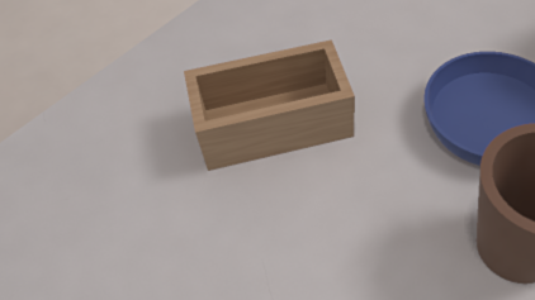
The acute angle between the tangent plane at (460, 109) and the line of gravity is 90°.
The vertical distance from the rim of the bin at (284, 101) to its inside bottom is 2.5 cm.
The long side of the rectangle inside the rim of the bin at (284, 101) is 6.5 cm.
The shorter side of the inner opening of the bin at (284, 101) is 3.0 cm.
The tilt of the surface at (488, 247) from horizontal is 81°.
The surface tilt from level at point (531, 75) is 73°.
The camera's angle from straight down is 38°.
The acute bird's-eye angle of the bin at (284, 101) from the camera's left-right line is 12°.
